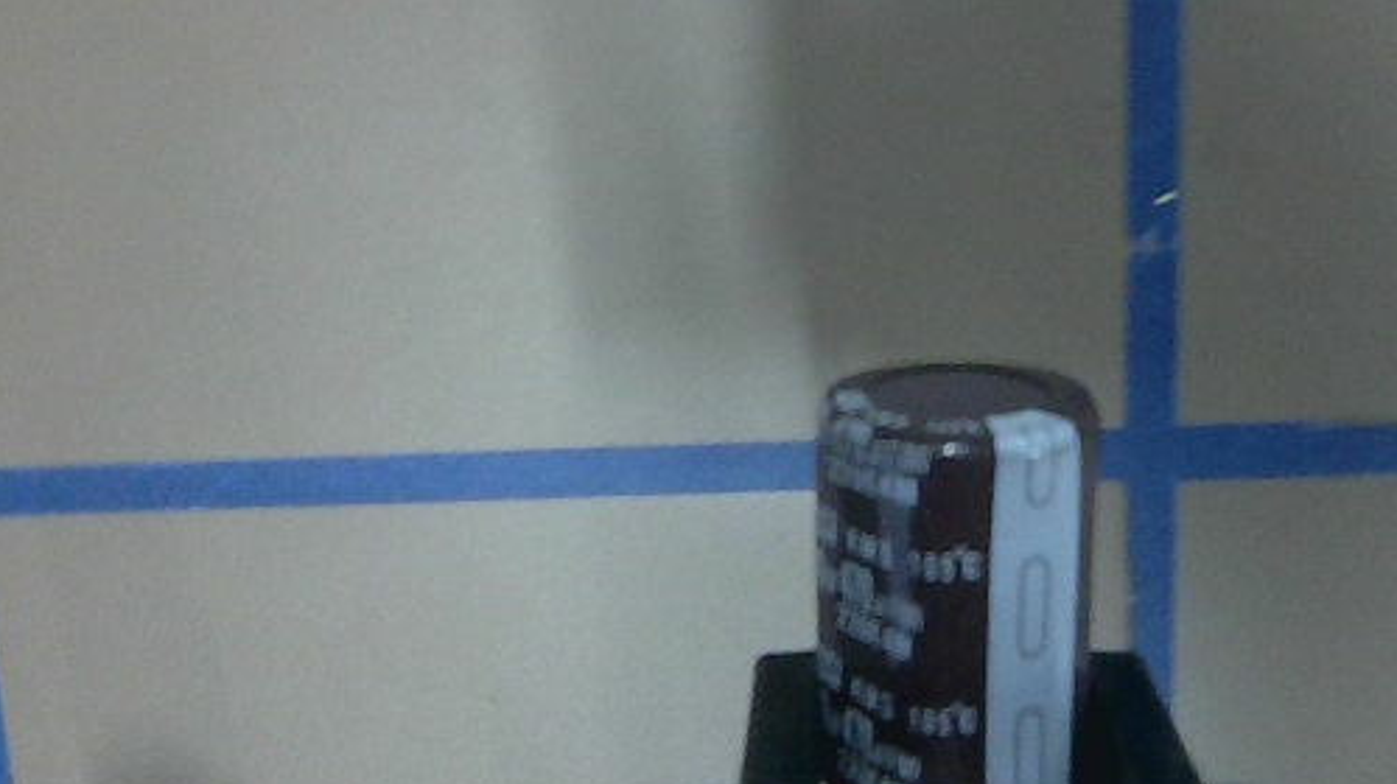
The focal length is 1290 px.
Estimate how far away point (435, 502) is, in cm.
24.9
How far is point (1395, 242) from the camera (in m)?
0.233
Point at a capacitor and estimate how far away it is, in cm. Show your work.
Location: (958, 471)
Opposite edges: (818, 631), (1084, 639)
Size in pixels = sqrt((1084 - 818)^2 + (639 - 631)^2) = 266 px
True size: about 2.9 cm
Depth = focal length * true size / size in pixels = 1290 * 2.9 / 266 = 14.1 cm
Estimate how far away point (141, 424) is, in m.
0.249
